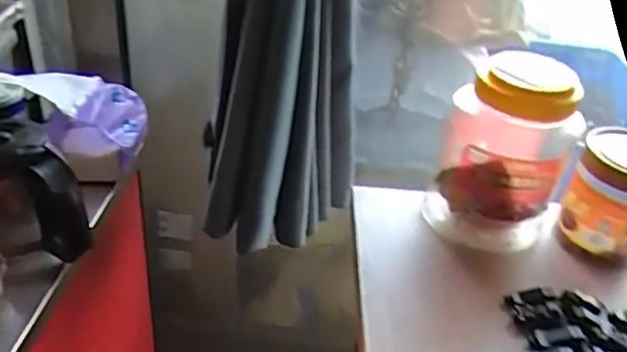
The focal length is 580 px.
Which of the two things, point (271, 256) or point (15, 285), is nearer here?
point (15, 285)

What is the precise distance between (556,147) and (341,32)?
0.254 m

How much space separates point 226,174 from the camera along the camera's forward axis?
63.4cm

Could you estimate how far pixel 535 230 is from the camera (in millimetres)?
564

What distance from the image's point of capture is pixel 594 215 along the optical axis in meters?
0.523

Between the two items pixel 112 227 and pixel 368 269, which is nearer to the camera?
pixel 368 269

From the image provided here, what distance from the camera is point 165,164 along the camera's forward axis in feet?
3.319

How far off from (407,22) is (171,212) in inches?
22.34

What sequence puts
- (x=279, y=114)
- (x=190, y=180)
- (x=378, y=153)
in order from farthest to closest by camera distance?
(x=378, y=153) > (x=190, y=180) > (x=279, y=114)

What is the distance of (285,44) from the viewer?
1.888 ft

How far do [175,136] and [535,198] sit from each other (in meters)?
0.612

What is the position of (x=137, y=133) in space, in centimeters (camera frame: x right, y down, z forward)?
(-21.7, -5.2, 71.3)

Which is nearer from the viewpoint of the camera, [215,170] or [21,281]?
[21,281]

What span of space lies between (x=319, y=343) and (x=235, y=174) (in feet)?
2.232

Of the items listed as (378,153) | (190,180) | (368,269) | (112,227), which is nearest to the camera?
(368,269)

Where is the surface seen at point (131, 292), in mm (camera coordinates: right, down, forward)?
(-254, 163, 806)

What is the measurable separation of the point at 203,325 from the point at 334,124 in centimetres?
81.6

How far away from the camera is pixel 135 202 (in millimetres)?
721

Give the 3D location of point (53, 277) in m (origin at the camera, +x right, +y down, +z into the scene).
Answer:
(-0.247, 0.096, 0.546)

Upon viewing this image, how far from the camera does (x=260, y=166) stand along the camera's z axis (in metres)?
0.640

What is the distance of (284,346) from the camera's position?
4.042 feet

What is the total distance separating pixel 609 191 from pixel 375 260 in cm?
21.7

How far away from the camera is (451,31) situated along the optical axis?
100.1cm
